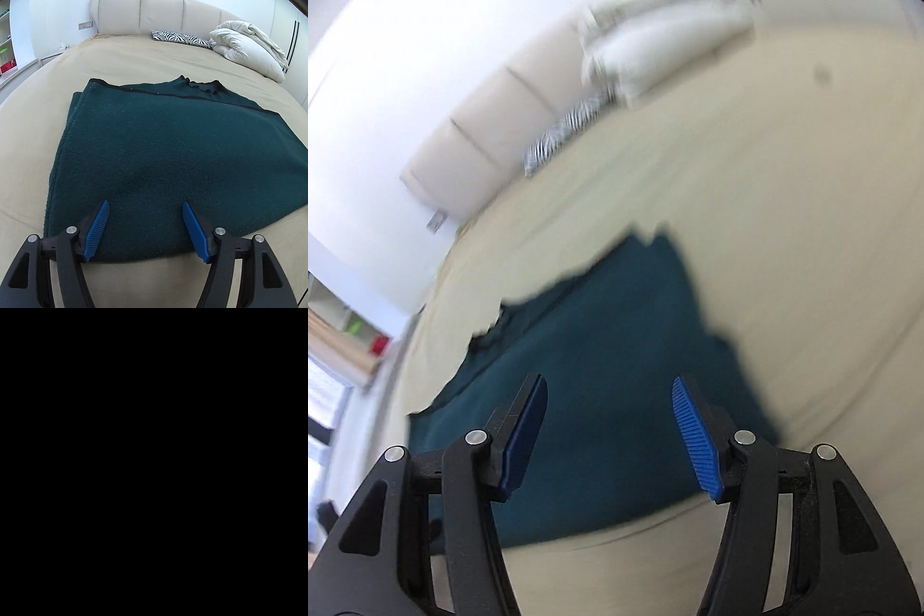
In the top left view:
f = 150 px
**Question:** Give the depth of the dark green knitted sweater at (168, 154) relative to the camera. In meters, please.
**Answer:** approx. 0.13 m

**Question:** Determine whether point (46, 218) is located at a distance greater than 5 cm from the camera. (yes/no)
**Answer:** yes

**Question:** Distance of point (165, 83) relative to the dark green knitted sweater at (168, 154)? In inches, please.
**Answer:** approx. 7 in

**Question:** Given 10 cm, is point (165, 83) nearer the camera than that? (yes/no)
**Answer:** no

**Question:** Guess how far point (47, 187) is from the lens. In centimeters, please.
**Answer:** approx. 11 cm

